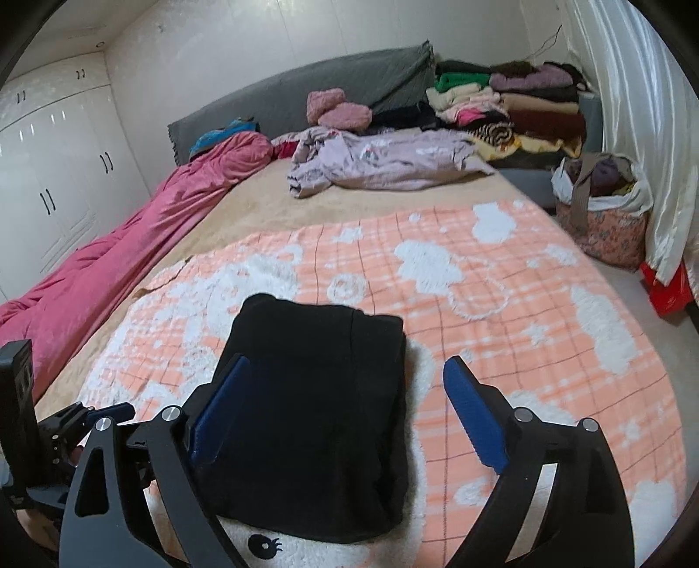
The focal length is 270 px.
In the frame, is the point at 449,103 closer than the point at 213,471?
No

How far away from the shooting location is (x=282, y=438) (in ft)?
0.584

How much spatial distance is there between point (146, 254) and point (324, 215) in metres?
0.614

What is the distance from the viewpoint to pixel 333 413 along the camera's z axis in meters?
0.190

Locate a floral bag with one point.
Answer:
[603,214]

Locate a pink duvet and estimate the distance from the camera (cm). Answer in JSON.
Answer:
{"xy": [131, 245], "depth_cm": 67.0}

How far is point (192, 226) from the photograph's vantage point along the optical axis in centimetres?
89.3

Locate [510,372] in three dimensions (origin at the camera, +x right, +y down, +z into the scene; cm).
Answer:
(16.7, 8.8, 22.9)

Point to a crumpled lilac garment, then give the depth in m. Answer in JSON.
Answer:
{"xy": [385, 164], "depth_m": 0.721}

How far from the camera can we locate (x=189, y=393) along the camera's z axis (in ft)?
0.982

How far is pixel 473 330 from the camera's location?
282 millimetres

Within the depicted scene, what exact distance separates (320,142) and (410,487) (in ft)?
3.436

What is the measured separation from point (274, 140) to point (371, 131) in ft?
2.072

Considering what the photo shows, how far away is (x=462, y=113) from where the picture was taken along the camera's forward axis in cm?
109.2

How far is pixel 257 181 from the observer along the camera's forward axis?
1.162 meters

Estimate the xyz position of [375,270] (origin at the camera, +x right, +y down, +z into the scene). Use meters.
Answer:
(0.044, -0.025, 0.414)

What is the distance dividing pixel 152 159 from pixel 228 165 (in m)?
1.602

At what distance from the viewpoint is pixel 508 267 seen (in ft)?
1.125

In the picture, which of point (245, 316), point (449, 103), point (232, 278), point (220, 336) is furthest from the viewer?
point (449, 103)

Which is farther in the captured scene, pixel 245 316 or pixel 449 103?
pixel 449 103
